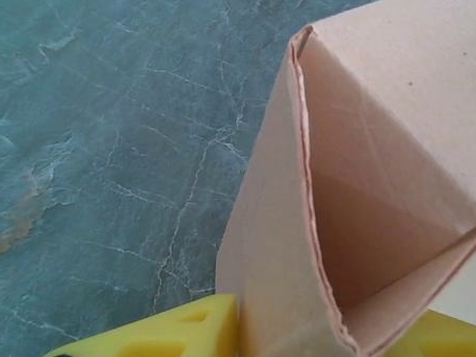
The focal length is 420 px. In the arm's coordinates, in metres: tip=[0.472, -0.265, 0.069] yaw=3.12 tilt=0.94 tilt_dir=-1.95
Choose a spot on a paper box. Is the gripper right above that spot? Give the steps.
Paper box: at (421, 104)
Where the gripper would land: (299, 314)
Error right in the picture ~ -0.004 m
Error up in the picture ~ 0.026 m
Picture right, in the arm's axes = (cos(yaw), sin(yaw)) = (cos(3.12), sin(3.12)) = (-1.000, 0.022)
Picture up, in the arm's axes = (-sin(yaw), cos(yaw)) = (-0.022, -1.000)
Move = error right * picture right + error up * picture up = -0.004 * (-1.000, 0.022) + 0.026 * (-0.022, -1.000) = (0.003, -0.026) m
Goal = tip + move = (0.472, -0.265) + (0.003, -0.026) = (0.475, -0.291) m
Distance to move = sqrt(0.003**2 + (-0.026)**2) = 0.026 m
Lined up (within 0.02 m)? 0.026 >= 0.02, so no
